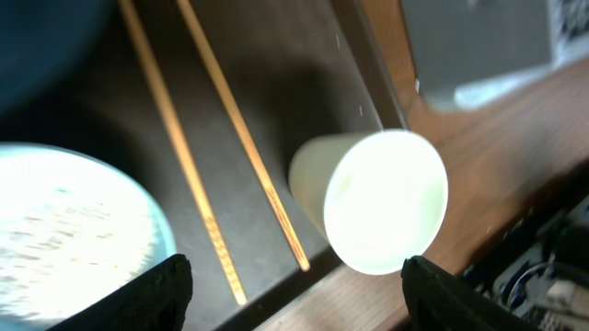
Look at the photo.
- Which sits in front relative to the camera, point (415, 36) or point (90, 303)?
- point (90, 303)
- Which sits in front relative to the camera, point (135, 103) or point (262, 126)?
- point (135, 103)
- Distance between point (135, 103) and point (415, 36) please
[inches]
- 8.2 inches
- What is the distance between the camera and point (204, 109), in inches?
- 7.6 inches
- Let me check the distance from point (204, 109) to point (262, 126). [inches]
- 1.6 inches
